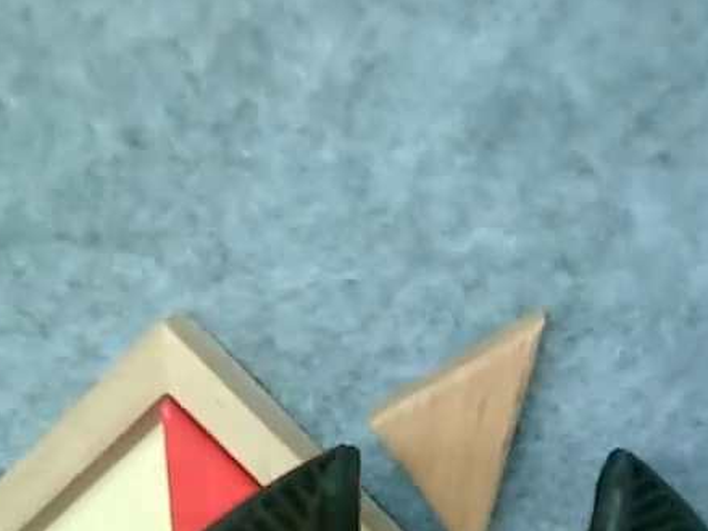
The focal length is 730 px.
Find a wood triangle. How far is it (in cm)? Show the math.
Location: (466, 418)
Edges: (386, 403), (512, 439)
Apparent size = √((512 − 386)² + (439 − 403)²) = 131 px
Physical size ≈ 2.2 cm
Distance from the camera = focal length × physical size / apparent size = 730 × 2.2 / 131 = 12.3 cm
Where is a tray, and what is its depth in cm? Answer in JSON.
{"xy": [34, 491], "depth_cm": 14.1}
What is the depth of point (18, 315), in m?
0.139
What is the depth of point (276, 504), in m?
0.108
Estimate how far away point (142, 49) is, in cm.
12.1
